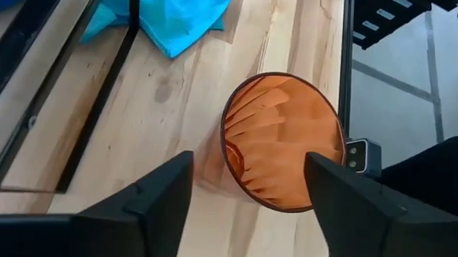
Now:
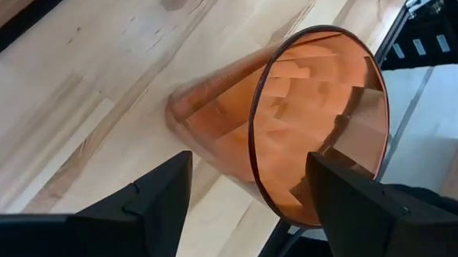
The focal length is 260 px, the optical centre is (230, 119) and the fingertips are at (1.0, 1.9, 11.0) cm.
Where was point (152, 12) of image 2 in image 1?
[152, 109]
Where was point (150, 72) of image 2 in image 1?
[169, 150]
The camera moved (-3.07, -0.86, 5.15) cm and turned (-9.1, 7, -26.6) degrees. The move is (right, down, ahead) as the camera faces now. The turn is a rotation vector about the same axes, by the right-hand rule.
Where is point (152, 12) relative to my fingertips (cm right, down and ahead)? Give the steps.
Same point in image 1: (152, 109)
Lens distortion: small
With the camera's turn undone = (152, 109) rotated by (9.1, -7, 26.6) degrees = (138, 23)
Parallax in x = 138 − 152 = -14 px
Pixels from centre = 138 − 230 = -92 px
Depth = (focal length × move right − pixels from centre × move ahead) / parallax = (260 × (-3.07) − (-92) × 5.15) / (-14) = (-798.2 − (-473.8)) / (-14) = -324.4 / (-14) = 23.2 cm
Right of the camera = (x − centre x) × depth / focal length = (152 − 230) × 23.2 / 260 = -7.0 cm
Down from the camera = (y − centre y) × depth / focal length = (12 − 119) × 23.2 / 260 = -9.5 cm
Offset = (right, down, depth) − fingertips = (-7.0, -9.5, 23.2) − (1.0, 1.9, 11.0) = (-8.0, -11.4, 12.2) cm
Between the fingers? no
